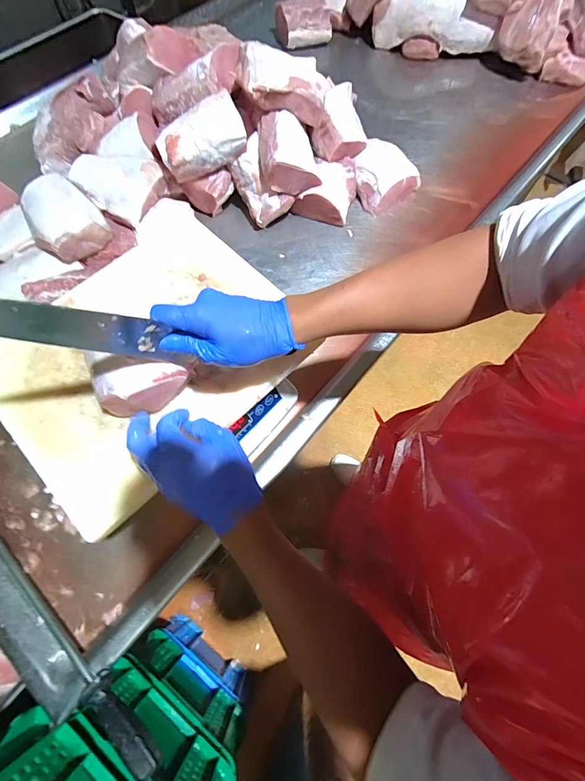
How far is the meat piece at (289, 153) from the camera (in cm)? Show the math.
Edges: (271, 111), (296, 196)
Real size ~ 17.8 cm
Size in pixels = sqrt((296 - 271)**2 + (196 - 111)**2) = 89 px
Focal length ~ 350 px
Depth = focal length * real size / size in pixels = 350 * 17.8 / 89 = 70.0 cm
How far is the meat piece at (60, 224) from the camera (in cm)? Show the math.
Edges: (27, 184), (96, 253)
Real size ~ 18.6 cm
Size in pixels = sqrt((96 - 27)**2 + (253 - 184)**2) = 98 px
Depth = focal length * real size / size in pixels = 350 * 18.6 / 98 = 66.4 cm
